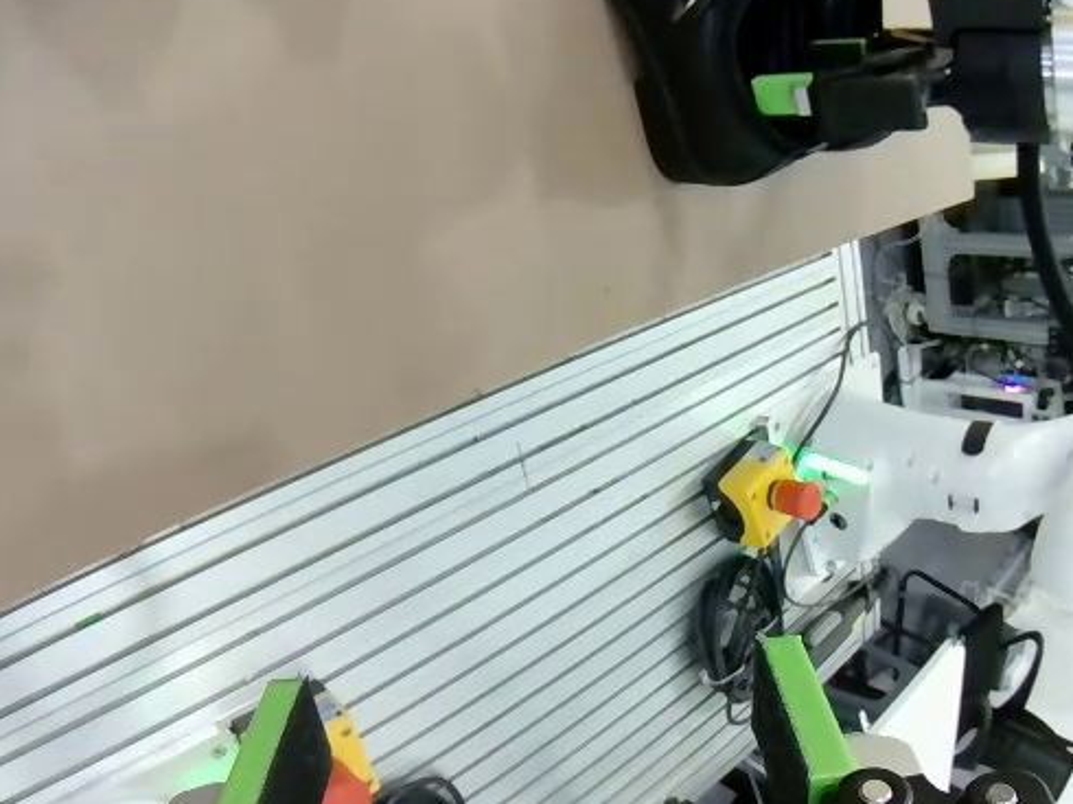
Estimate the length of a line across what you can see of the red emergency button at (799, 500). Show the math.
Real size ≈ 5.3 cm
Edge pixels: (768, 496), (823, 504)
Size in the image = sqrt((823 - 768)^2 + (504 - 496)^2) = 56 px
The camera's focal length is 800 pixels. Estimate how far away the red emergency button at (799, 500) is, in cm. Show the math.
Depth = focal length * real size / size in the image = 800 * 5.3 / 56 = 75.7 cm
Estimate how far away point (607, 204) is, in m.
0.47
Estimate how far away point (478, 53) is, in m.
0.39
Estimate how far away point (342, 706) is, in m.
0.57
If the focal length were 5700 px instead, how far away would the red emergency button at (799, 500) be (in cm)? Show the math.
Depth = focal length * real size / size in the image = 5700 * 5.3 / 56 = 539.5 cm
